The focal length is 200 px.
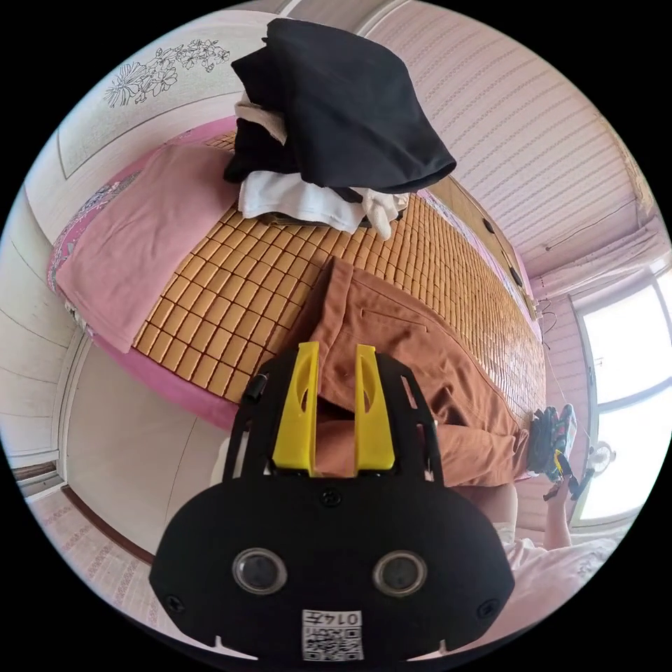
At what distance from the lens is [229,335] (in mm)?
222

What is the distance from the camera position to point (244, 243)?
260 mm

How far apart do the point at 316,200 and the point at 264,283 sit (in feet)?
0.45

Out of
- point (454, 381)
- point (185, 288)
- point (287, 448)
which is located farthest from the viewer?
point (454, 381)

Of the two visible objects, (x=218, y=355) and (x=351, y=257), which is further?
(x=351, y=257)

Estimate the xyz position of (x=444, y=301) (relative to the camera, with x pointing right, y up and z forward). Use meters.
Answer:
(0.256, 0.103, 0.438)

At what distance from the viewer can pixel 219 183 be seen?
0.19m

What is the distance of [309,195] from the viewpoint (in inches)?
8.41

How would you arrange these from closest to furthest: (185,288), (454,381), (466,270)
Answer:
(185,288) < (454,381) < (466,270)

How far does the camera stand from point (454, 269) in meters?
0.52

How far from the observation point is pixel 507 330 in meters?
0.63

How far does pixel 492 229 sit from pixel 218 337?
5.299 feet

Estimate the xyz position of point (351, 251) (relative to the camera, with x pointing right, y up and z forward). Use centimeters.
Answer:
(2.2, 16.9, 34.1)

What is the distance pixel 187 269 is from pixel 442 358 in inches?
17.55

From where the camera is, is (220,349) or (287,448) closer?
(287,448)

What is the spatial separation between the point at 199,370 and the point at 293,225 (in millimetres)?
271

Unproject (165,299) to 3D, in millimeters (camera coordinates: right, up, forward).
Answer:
(-229, 57, 193)

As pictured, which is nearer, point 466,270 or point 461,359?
point 461,359

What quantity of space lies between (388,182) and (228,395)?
29.6 cm

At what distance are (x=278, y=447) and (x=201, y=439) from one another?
0.72m

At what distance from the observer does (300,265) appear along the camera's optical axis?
0.29 metres

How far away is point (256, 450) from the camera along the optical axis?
61mm

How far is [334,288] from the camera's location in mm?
273
